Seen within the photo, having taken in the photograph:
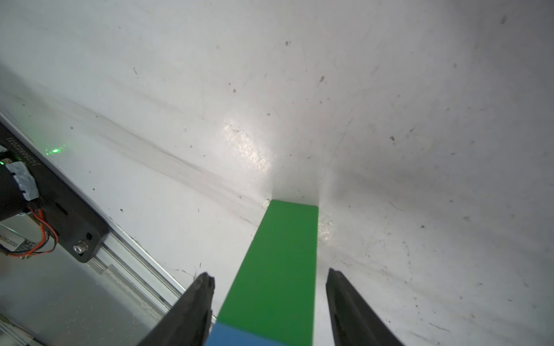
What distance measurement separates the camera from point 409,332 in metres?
0.140

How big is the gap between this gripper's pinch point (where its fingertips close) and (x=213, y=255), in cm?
8.6

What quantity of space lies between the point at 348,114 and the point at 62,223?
0.895 ft

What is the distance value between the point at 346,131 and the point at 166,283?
22.0 cm

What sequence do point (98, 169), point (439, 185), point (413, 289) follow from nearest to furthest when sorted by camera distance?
point (439, 185) < point (413, 289) < point (98, 169)

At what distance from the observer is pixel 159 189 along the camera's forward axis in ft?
0.505

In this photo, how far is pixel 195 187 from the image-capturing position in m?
0.144

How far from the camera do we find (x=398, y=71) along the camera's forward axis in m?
0.089

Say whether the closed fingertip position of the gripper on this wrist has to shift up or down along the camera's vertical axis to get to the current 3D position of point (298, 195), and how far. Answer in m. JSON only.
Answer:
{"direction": "up", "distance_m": 0.037}

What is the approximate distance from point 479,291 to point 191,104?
204mm

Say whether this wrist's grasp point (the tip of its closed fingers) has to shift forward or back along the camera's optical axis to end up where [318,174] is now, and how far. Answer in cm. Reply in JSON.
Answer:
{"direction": "forward", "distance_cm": 2.2}

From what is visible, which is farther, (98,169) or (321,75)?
(98,169)

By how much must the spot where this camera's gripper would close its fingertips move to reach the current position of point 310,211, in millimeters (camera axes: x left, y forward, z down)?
(-24, 24, -28)

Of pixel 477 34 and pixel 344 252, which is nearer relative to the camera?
pixel 477 34

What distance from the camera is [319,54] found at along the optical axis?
9.5 centimetres

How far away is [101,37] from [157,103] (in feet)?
0.162

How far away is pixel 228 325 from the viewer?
61mm

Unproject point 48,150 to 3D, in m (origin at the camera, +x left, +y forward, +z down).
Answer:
(0.199, 0.173, -0.018)

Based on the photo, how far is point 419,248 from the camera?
4.58 inches

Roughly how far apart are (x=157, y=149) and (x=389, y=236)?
0.539 ft

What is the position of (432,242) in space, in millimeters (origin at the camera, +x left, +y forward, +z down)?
(-95, 113, 38)

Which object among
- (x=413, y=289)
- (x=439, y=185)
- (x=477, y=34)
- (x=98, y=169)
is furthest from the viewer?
(x=98, y=169)

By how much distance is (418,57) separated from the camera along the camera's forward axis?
8.6cm

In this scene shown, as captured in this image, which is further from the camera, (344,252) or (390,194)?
(344,252)

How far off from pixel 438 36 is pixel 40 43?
0.239 meters

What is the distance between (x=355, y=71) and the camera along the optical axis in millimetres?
93

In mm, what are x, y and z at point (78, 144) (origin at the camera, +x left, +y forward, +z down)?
(159, 160, -22)
